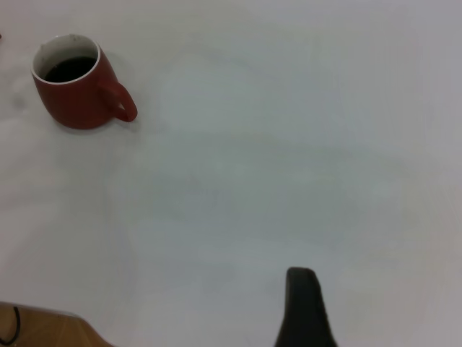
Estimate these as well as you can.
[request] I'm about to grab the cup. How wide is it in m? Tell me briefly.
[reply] I'd put it at 0.097 meters.
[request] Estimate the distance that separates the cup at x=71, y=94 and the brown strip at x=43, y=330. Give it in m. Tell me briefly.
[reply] Just about 0.263 meters.
